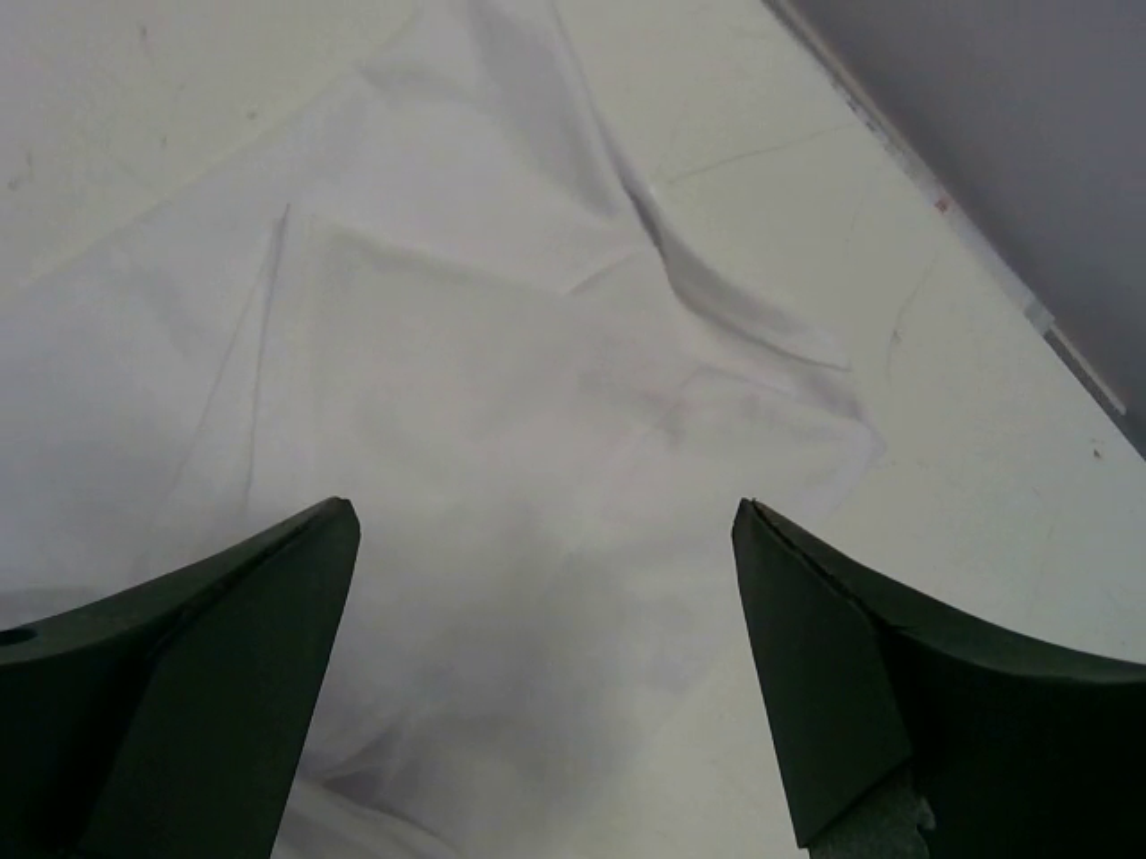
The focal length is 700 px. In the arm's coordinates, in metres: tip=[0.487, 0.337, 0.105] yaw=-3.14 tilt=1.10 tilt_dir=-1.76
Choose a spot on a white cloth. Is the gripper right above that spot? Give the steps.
White cloth: pixel (416, 312)
Where the gripper would land: (465, 533)
Gap right in the image ≈ -0.020 m
Gap up in the image ≈ 0.071 m
Image right, in the arm's axes = (cos(yaw), sin(yaw)) = (cos(-3.14), sin(-3.14)) = (-1.000, -0.002)
Image up, in the arm's axes = (-sin(yaw), cos(yaw)) = (0.002, -1.000)
Move = gap right * image right + gap up * image up = -0.020 * (-1.000, -0.002) + 0.071 * (0.002, -1.000) = (0.020, -0.071) m
Goal = tip + move = (0.487, 0.337) + (0.020, -0.071) = (0.507, 0.266) m
Distance to move = sqrt(0.020^2 + (-0.071)^2) = 0.074 m
Lined up (within 0.02 m)? 0.074 >= 0.02, so no
